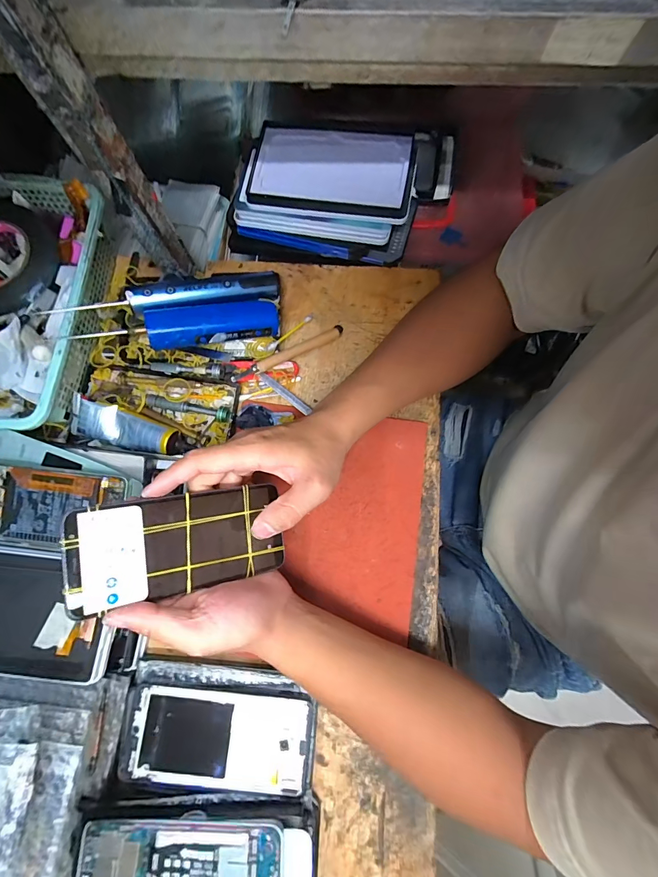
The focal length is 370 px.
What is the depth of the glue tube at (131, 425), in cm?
38.9
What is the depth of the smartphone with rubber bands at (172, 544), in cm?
28.2
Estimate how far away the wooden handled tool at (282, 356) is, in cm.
41.1
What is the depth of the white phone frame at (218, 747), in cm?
32.7
